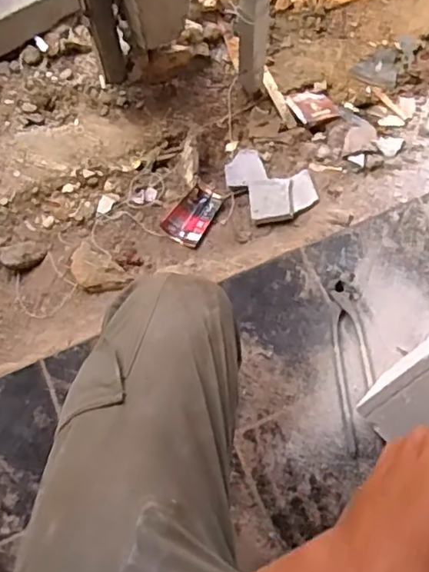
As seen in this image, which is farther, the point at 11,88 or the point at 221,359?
the point at 11,88

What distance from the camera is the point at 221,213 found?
1.00 m

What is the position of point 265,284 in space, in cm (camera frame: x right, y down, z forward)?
(7.3, -0.5, 85.6)

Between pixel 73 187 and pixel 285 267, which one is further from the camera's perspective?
pixel 73 187

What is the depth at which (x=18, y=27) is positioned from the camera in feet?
3.54

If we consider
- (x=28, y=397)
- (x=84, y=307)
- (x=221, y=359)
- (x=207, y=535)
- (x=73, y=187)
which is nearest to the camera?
(x=207, y=535)

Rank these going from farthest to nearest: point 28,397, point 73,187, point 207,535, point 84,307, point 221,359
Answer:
point 73,187
point 84,307
point 28,397
point 221,359
point 207,535

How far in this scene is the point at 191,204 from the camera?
3.288 ft

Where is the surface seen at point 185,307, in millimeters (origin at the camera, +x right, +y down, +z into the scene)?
(-28, 19, 565)

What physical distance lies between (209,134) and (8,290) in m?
0.45

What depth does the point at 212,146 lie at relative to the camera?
1058 mm

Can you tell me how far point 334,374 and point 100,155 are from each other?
571 mm

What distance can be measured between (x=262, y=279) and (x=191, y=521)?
1.388ft

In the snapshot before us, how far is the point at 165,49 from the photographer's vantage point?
40.01 inches

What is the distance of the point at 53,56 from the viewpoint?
3.595 feet

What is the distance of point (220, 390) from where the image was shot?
0.55 metres

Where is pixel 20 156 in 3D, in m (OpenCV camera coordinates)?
(-0.355, -0.237, 1.057)

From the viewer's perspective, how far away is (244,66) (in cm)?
101.1

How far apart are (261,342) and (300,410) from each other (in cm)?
10.3

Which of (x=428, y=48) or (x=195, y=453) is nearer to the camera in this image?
(x=195, y=453)

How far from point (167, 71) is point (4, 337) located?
54.7cm

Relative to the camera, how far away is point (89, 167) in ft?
3.46

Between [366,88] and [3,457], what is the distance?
2.877ft
